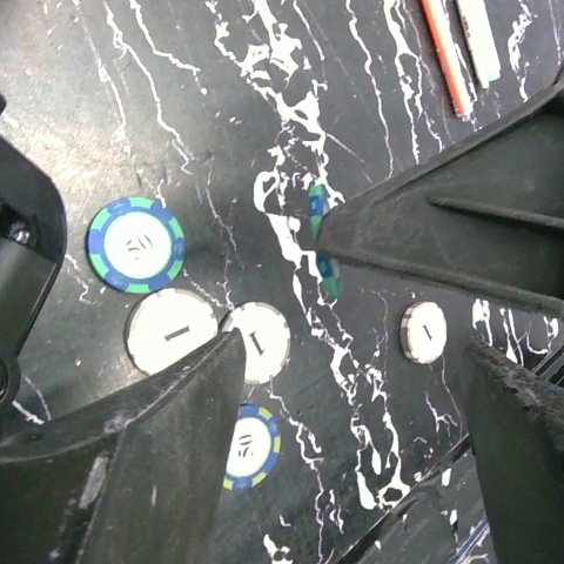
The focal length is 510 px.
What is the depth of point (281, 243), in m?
0.26
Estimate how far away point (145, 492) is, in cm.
8.9
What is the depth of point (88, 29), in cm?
20.0
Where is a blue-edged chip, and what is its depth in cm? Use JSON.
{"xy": [135, 241], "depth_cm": 20.9}
